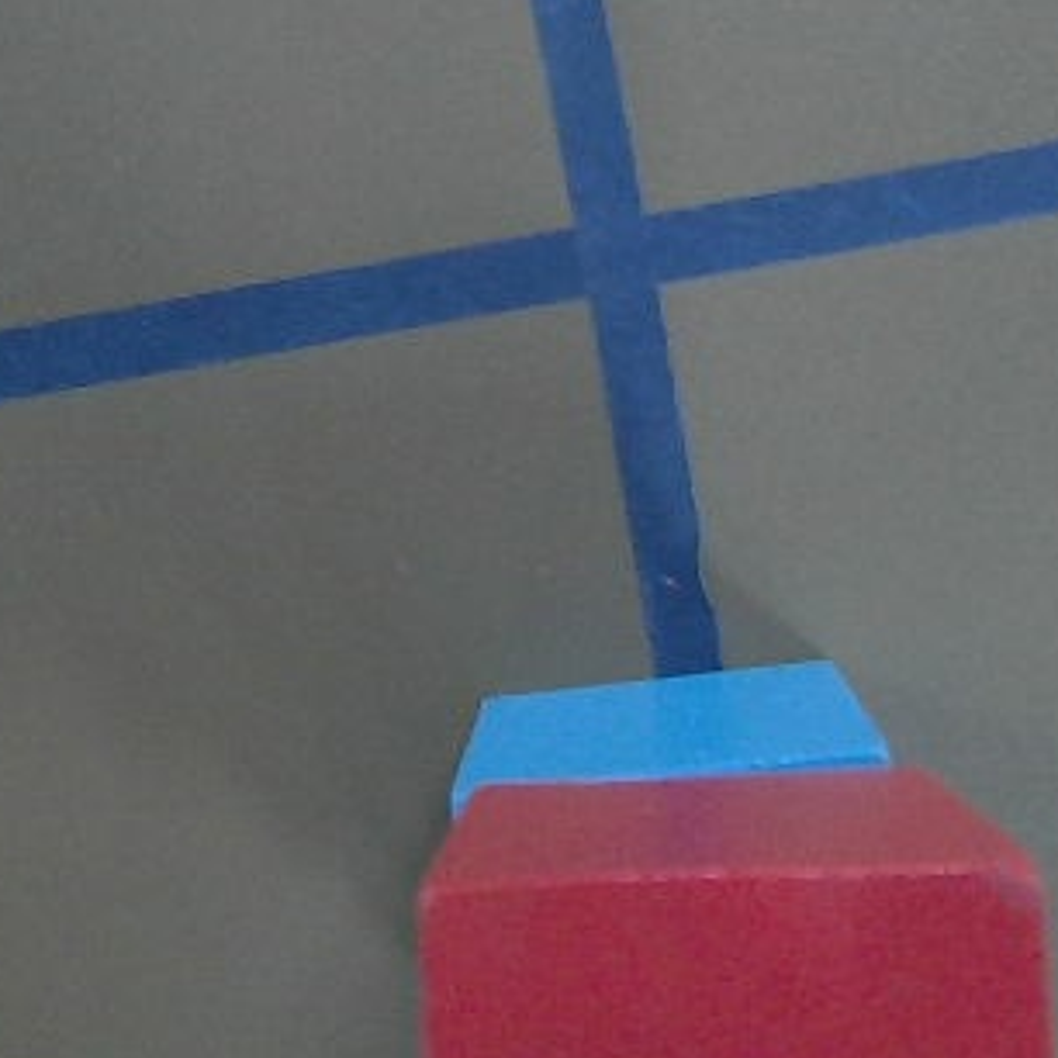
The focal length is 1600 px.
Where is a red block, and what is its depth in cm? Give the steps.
Position in the image: (724, 973)
Endpoints: (427, 973), (1045, 973)
Span in pixels = 1045 - 427 = 618 px
Physical span ≈ 4.9 cm
Depth = focal length × physical span / span in pixels = 1600 × 4.9 / 618 = 12.7 cm
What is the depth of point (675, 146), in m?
0.227
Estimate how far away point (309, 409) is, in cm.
22.8
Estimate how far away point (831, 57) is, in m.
0.227
